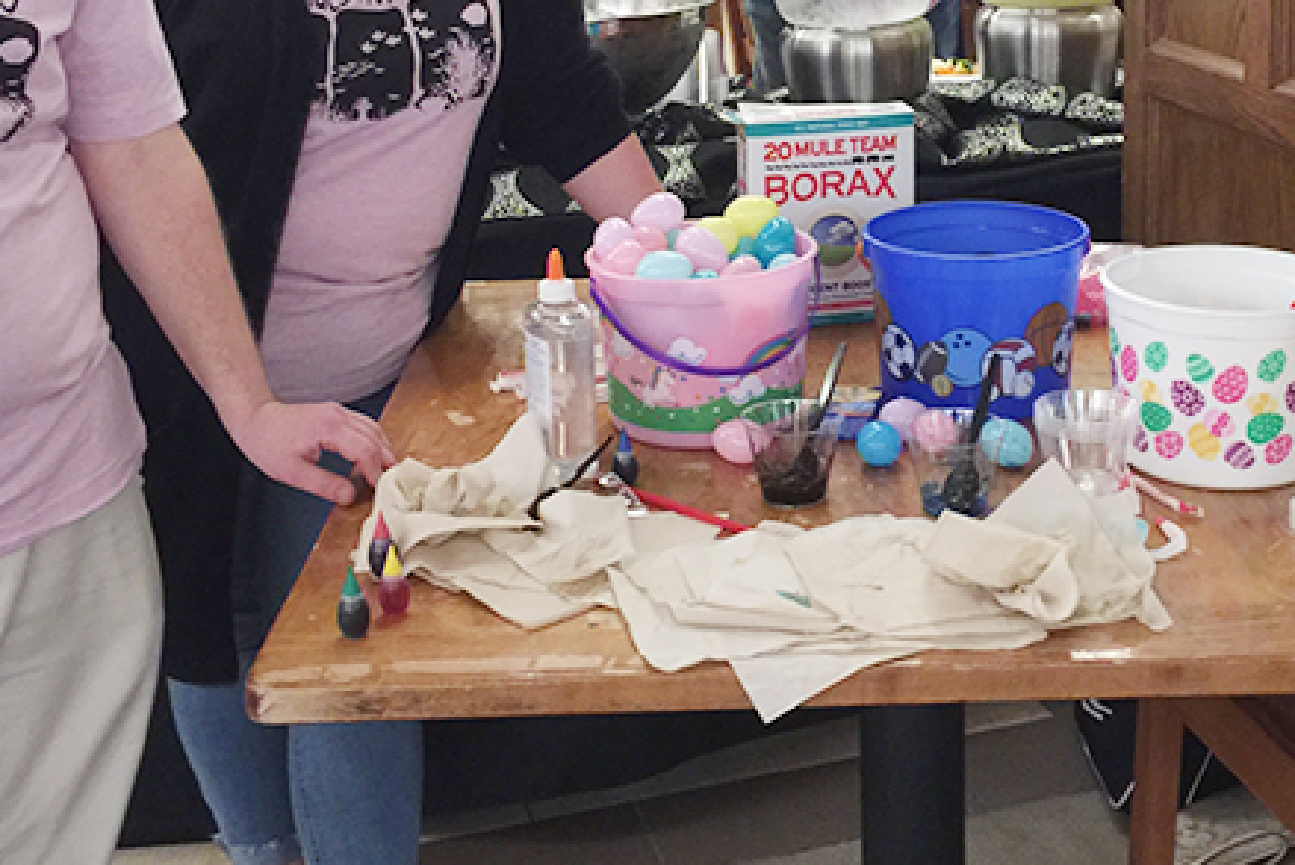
- Tell me how far it is between the white bucket with painted eggs @ [1225, 361] and the blue plastic bucket @ [974, 302]. Use m. Format: JSON
- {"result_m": 0.2}
- How far from the pink bowl of eggs @ [700, 314] is the box of borax @ [833, 184] (m)? Format: JSON
- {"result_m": 0.3}
- Not the length, the width: how wide is the pink bowl of eggs @ [700, 314] (m)? Format: JSON
- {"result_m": 0.2}
- Now determine: the box of borax or the white bucket with painted eggs @ [1225, 361], which is farther from the camera? Format: JSON
- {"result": "box of borax"}
- How broad is the blue plastic bucket @ [974, 302] (m)? Format: JSON
- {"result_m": 0.2}
- Would the box of borax go between two walls 0.078m apart? Format: JSON
- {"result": false}
